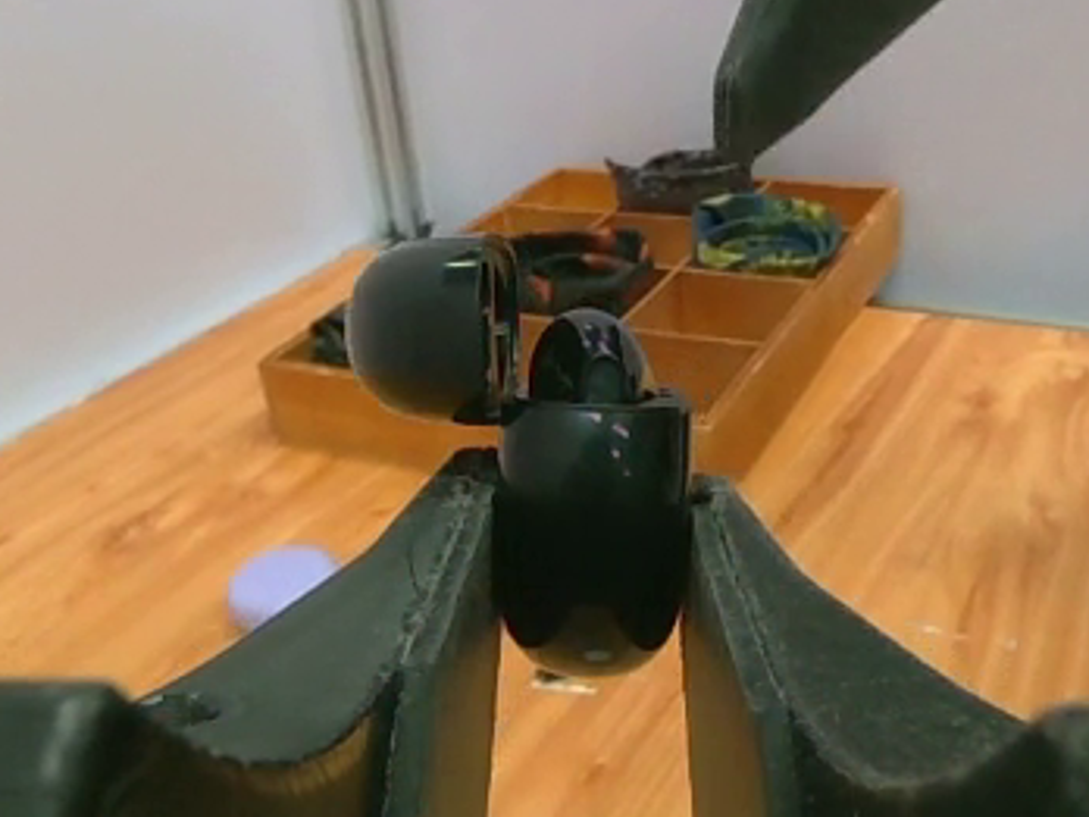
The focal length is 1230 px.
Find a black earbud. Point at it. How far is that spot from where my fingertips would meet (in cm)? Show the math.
Where the fingertips would meet: at (592, 489), depth ≈ 14.9 cm
Black earbud: at (596, 449), depth ≈ 11.9 cm
Ahead = object depth − fingertip depth = 11.9 − 14.9 = -3.0 cm
Right of the fingertips ≈ 0.1 cm
Down from the fingertips ≈ -0.8 cm
Straight-line distance = √(ahead² + right² + down²) = √((-3.0)² + 0.1² + (-0.8)²) = 3.1 cm
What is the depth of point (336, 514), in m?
0.599
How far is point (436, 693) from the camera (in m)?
0.086
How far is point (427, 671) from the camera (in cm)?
8.4
